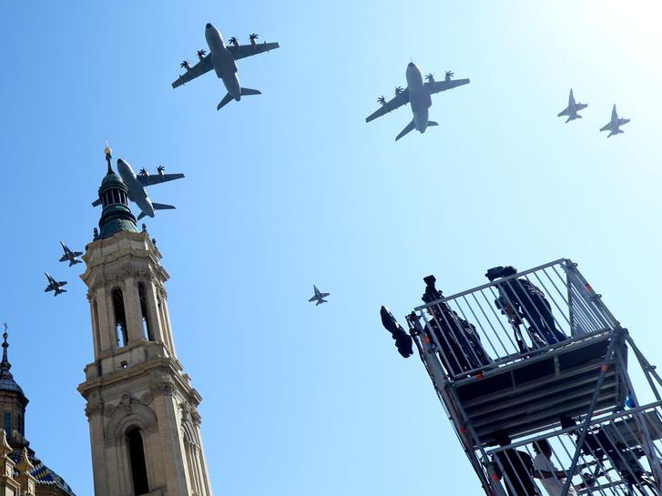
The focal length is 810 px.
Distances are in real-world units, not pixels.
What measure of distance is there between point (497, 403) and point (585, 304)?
233cm

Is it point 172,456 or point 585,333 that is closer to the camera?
point 585,333

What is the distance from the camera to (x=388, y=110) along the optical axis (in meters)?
46.0

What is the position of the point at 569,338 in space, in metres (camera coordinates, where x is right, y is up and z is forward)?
(4.04, -1.54, 13.95)

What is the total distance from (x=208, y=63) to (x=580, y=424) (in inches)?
1409

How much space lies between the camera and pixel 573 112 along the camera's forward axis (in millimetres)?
44905

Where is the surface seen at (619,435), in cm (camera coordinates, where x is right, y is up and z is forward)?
(446, -291, 1273)

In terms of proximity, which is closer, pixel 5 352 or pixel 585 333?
pixel 585 333

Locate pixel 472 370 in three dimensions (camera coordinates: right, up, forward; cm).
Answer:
(245, -214, 1417)

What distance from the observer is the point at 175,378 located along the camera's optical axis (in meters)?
43.7

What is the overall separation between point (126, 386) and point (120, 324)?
551 centimetres

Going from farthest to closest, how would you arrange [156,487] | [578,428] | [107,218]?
[107,218] → [156,487] → [578,428]

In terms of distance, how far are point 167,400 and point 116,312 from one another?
27.9 feet

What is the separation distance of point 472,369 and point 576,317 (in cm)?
203

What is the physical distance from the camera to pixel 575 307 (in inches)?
575

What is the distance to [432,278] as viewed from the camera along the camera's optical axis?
1755cm

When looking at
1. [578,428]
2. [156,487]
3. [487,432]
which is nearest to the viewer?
[578,428]

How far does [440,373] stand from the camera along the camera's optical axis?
15.0 metres

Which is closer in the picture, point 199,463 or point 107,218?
point 199,463

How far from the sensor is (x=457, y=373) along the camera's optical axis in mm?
14639

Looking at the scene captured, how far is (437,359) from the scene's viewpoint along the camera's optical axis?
1508cm

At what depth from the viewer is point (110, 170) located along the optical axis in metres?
58.8

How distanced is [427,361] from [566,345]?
8.61 feet
